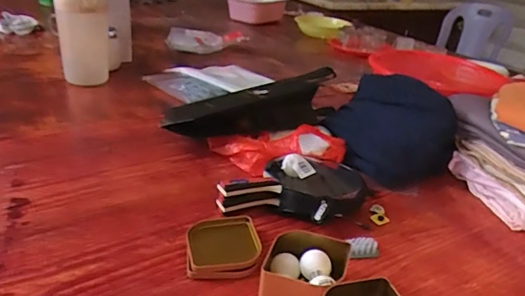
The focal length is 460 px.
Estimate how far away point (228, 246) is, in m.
0.642
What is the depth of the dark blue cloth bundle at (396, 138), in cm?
94.4
